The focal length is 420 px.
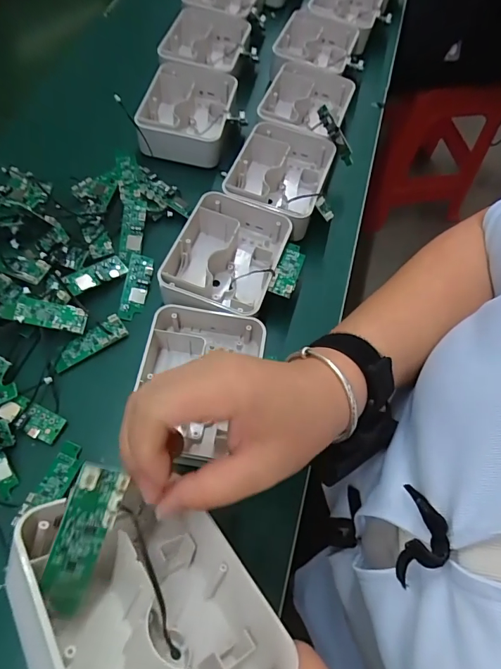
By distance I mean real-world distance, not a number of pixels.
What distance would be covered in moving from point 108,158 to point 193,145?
1.049m

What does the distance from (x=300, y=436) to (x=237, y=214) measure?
0.285 metres

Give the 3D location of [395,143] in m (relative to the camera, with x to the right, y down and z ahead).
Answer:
(0.403, -0.530, 1.162)

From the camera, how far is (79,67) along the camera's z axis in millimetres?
1092

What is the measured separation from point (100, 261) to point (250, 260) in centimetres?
15.1

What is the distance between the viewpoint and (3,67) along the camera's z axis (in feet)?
3.662

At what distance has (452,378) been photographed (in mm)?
260

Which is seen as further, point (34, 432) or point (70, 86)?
point (70, 86)

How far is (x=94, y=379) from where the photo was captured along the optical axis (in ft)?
1.233

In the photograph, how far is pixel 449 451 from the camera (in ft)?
0.782

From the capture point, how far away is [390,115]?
1025mm

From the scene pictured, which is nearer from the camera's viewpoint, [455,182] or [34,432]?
[34,432]

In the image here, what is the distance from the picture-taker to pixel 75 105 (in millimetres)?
1203

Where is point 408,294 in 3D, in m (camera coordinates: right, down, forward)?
(0.117, -0.029, 0.310)

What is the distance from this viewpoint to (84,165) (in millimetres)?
1363

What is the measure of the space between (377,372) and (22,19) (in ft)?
4.030

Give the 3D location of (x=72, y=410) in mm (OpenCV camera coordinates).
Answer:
(-154, 66, 363)

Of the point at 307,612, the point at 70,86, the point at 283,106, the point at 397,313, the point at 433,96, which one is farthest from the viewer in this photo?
the point at 70,86

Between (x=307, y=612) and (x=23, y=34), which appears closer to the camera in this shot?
(x=307, y=612)

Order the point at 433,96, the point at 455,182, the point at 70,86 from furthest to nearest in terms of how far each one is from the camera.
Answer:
the point at 455,182 → the point at 70,86 → the point at 433,96

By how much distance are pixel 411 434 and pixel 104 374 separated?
0.858 feet

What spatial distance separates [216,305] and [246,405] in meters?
0.180

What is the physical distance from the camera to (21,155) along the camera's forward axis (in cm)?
133.9
